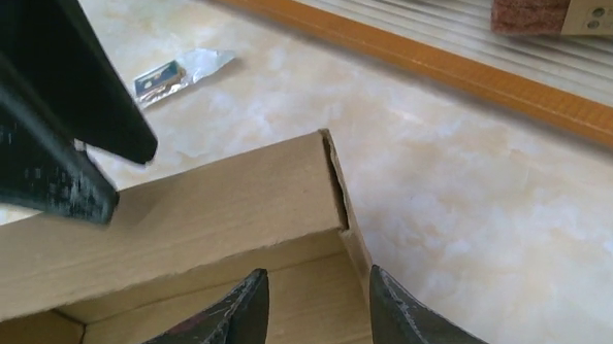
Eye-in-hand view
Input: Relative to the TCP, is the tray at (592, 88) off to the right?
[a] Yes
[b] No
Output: [a] Yes
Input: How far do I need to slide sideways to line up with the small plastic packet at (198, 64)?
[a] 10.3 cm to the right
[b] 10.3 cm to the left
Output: [b] 10.3 cm to the left
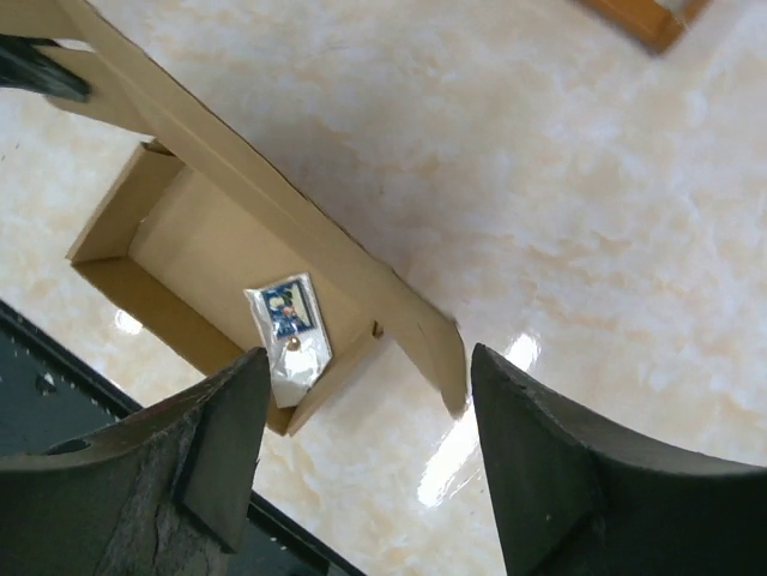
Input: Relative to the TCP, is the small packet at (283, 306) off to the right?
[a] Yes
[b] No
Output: [b] No
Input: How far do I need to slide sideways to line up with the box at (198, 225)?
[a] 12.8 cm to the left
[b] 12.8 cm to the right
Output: [a] 12.8 cm to the left
